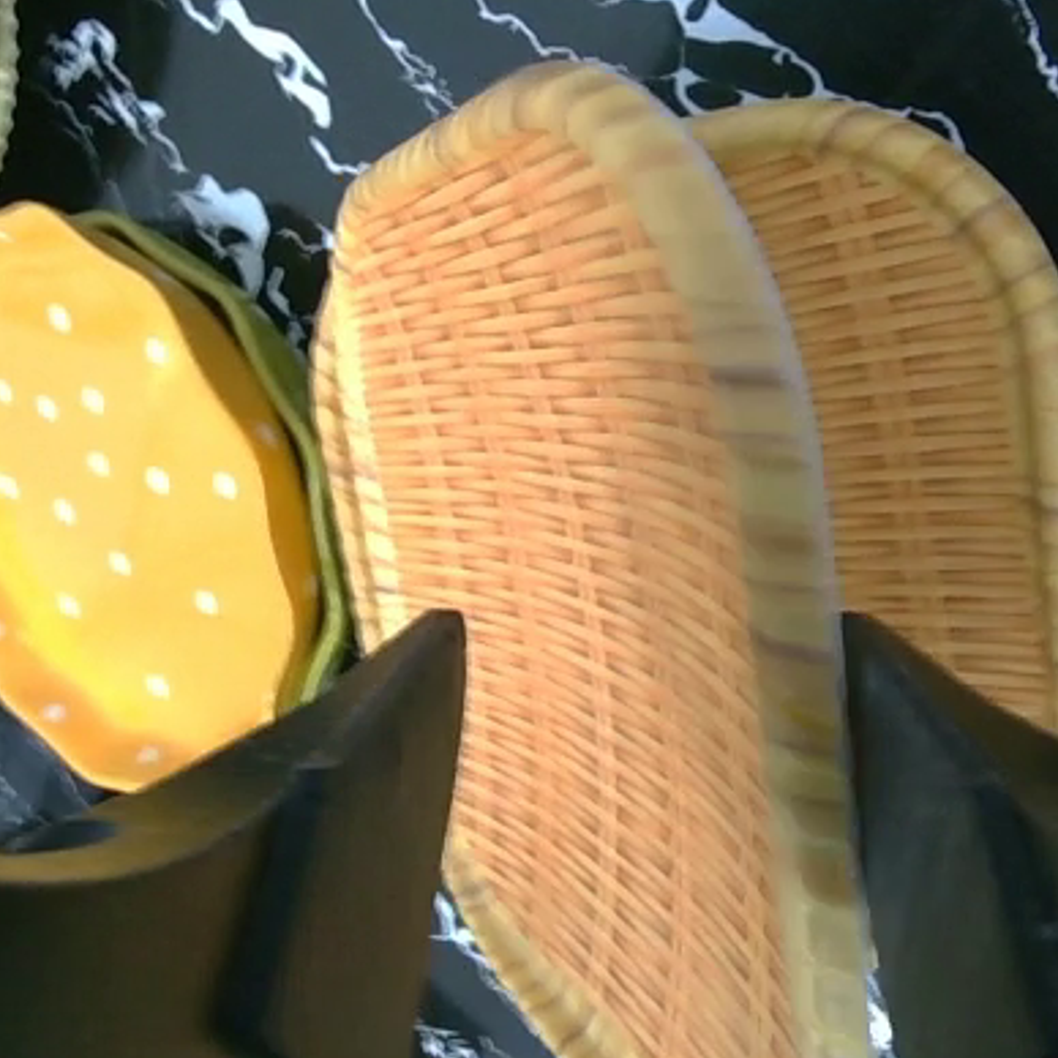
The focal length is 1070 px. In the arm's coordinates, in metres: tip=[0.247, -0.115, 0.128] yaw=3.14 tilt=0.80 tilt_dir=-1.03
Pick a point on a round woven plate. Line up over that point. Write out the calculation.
Round woven plate: pixel (925, 304)
Going straight down, the gripper lands at: (858, 509)
Error right in the picture ≈ 0.015 m
Error up in the picture ≈ 0.043 m
Picture right, in the arm's axes = (cos(yaw), sin(yaw)) = (cos(3.14), sin(3.14)) = (-1.000, 0.002)
Picture up, in the arm's axes = (-sin(yaw), cos(yaw)) = (-0.002, -1.000)
Move = error right × picture right + error up × picture up = 0.015 × (-1.000, 0.002) + 0.043 × (-0.002, -1.000) = (-0.015, -0.043) m
New position = tip + move = (0.247, -0.115) + (-0.015, -0.043) = (0.232, -0.158) m
Distance to move = √((-0.015)² + (-0.043)²) = 0.046 m
Lined up before moving (within 0.02 m)? 0.046 ≥ 0.02, so no
